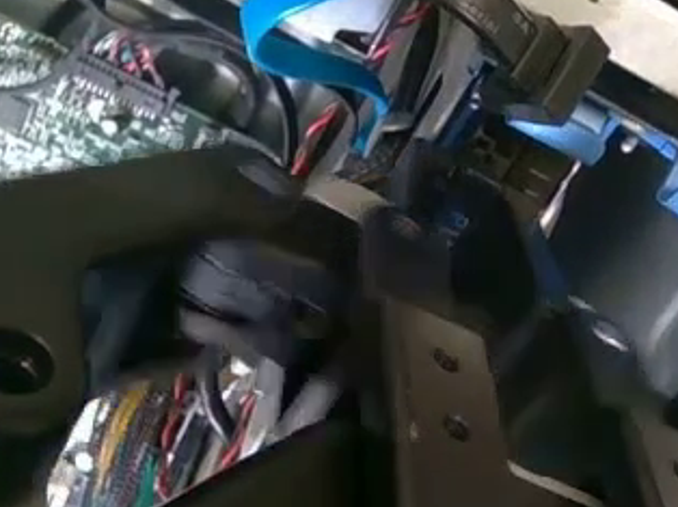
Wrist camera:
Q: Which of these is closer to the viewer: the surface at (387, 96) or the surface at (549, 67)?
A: the surface at (549, 67)
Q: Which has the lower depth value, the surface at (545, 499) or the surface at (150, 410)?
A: the surface at (545, 499)
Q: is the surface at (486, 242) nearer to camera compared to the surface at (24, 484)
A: no
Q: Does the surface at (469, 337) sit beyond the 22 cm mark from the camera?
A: no
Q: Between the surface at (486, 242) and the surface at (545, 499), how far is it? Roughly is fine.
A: 5 cm
